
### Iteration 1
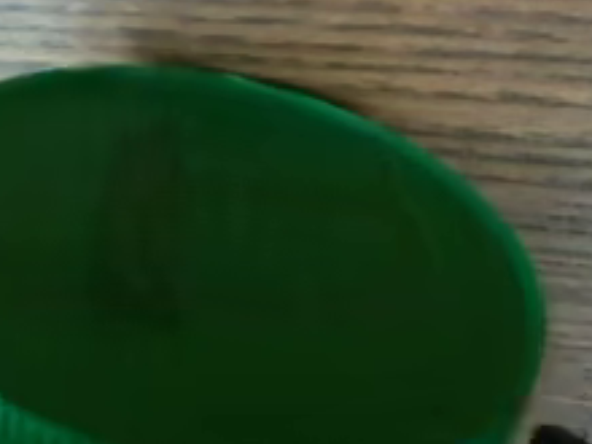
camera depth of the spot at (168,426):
6.7cm
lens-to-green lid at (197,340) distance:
7.5cm
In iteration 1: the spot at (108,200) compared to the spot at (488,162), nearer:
The spot at (108,200)

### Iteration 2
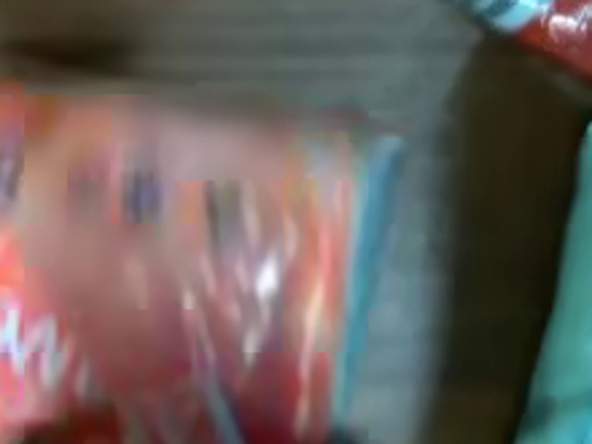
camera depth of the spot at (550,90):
14.9cm
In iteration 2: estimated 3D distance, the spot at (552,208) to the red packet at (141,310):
9.8cm
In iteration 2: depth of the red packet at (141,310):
8.6cm
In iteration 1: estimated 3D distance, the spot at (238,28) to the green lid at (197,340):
4.9cm
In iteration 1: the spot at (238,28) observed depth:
11.0cm
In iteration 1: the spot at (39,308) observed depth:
7.4cm
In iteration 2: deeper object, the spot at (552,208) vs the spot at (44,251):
The spot at (552,208)
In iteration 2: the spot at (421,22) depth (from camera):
13.3cm
